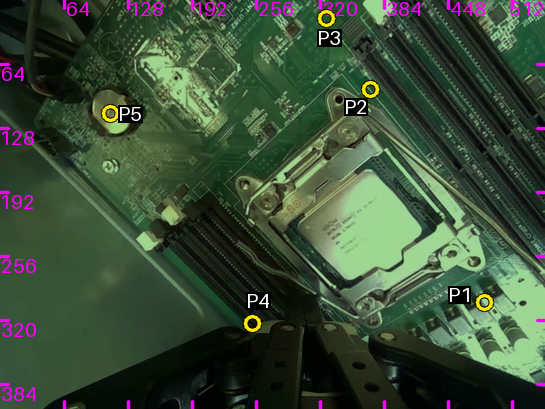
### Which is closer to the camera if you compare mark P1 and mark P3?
mark P3

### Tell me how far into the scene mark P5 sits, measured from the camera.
approximately 15.3 centimetres

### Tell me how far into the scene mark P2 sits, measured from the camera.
approximately 13.3 centimetres

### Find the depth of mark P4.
approximately 18.0 centimetres

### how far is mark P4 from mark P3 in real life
approximately 14.8 centimetres

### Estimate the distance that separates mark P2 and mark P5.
approximately 11.5 centimetres

